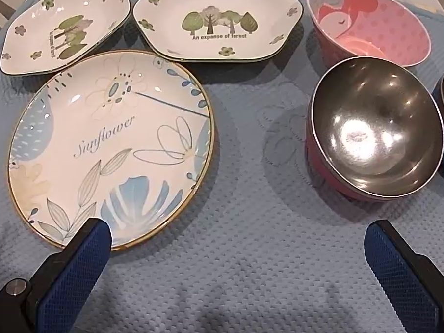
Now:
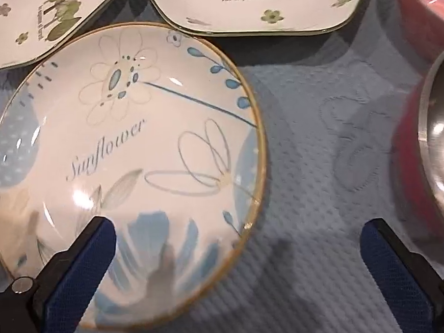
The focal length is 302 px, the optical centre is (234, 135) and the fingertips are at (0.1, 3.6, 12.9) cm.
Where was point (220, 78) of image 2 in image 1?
[188, 89]
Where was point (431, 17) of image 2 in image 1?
[335, 47]
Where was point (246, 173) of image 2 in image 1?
[202, 146]
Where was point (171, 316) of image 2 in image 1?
[147, 237]
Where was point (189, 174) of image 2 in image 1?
[164, 151]
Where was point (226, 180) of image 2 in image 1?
[189, 153]
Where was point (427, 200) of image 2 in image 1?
[323, 168]
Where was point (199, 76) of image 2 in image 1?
[174, 88]
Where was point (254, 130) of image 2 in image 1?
[208, 119]
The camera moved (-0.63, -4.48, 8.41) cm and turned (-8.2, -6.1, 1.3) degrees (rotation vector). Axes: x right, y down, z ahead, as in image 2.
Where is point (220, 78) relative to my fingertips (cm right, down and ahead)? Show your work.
In image 1: (188, 89)
Lens distortion: small
Corrected for the turn = (188, 89) rotated by (8.2, 6.1, -1.3) degrees = (218, 45)
Disparity in y = 45 − 78 = -33 px
Pixels from centre = 45 − 135 = -90 px
Depth = (focal length × move down − pixels from centre × move ahead) / disparity = (302 × (-4.48) − (-90) × 8.41) / (-33) = (-1352.96 − (-756.9)) / (-33) = -596.06 / (-33) = 18.1 cm
Right of the camera = (x − centre x) × depth / focal length = (220 − 234) × 18.1 / 302 = -0.8 cm
Down from the camera = (y − centre y) × depth / focal length = (78 − 135) × 18.1 / 302 = -3.4 cm
From the fingertips = (right, down, depth) − fingertips = (-0.8, -3.4, 18.1) − (0.1, 3.6, 12.9) = (-0.9, -7.0, 5.2) cm
Between the fingers? no
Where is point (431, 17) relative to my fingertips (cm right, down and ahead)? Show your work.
In image 1: (335, 47)
Lens distortion: too large to triangulate
Estimated depth ≈ 14.5 cm
Right of the camera ≈ 12.1 cm
Down from the camera ≈ -7.2 cm
From the fingertips = (right, down, depth) − fingertips = (12.1, -7.2, 14.5) − (0.1, 3.6, 12.9) = (12.0, -10.8, 1.6) cm
Between the fingers? no
